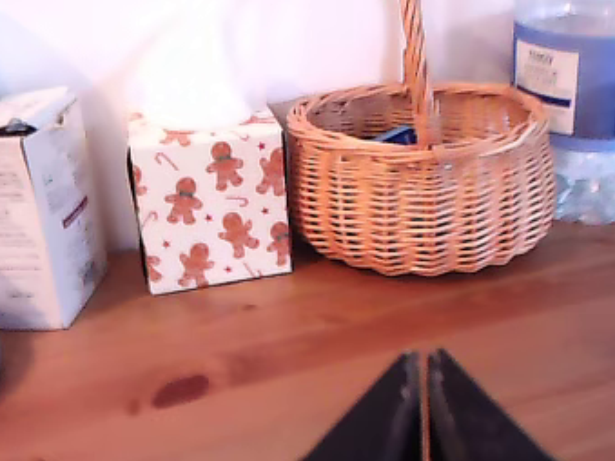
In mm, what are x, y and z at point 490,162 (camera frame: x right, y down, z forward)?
(114, -42, 502)

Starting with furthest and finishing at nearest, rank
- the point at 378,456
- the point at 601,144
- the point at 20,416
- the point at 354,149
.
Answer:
the point at 601,144 > the point at 354,149 > the point at 20,416 > the point at 378,456

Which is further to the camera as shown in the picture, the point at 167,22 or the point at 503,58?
the point at 503,58

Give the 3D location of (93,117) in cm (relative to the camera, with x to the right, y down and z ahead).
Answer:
(-14.5, -7.8, 57.8)

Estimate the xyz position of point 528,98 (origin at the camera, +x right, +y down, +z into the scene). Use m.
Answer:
(0.157, -0.094, 0.568)

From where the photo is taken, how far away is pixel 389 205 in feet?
1.685

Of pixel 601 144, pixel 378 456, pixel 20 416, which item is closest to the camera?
pixel 378 456

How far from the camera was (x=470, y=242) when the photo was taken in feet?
1.706

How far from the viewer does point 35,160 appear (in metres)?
0.477

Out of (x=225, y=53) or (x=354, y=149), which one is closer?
(x=354, y=149)

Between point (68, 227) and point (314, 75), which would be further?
point (314, 75)

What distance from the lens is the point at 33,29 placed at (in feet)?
1.782

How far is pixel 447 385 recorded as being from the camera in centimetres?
11.6

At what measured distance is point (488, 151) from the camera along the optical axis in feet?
1.620

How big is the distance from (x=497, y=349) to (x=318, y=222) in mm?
153

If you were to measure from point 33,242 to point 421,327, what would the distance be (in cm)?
23.1

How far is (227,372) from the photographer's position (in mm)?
465

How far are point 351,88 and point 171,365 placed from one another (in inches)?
10.05

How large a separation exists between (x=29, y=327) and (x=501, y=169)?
0.305 meters

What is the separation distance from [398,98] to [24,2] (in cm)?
26.2

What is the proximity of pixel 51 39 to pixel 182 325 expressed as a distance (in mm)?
205

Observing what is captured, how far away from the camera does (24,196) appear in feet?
1.575

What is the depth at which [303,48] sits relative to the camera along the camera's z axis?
59.8cm
